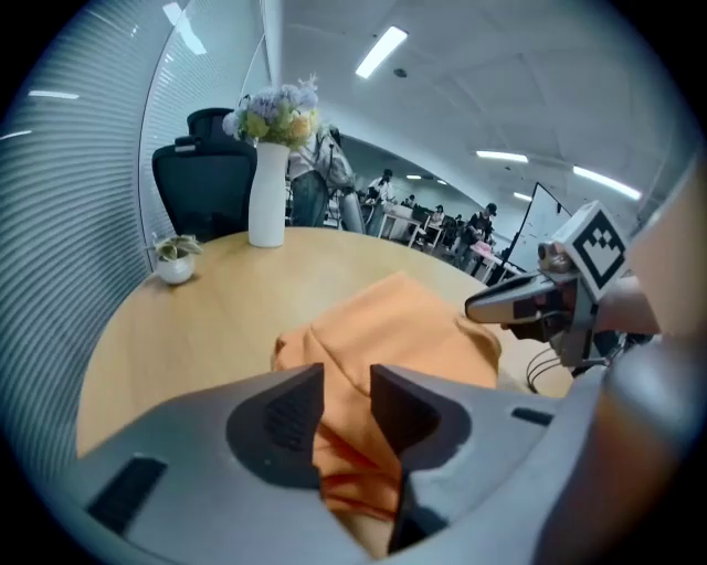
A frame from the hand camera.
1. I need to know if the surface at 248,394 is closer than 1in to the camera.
nope
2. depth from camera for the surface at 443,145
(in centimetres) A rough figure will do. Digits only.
310
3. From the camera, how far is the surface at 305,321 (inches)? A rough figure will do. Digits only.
8
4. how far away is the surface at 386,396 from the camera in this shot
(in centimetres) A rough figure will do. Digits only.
9
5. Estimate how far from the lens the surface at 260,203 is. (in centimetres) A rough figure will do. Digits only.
34
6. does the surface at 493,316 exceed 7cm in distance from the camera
yep
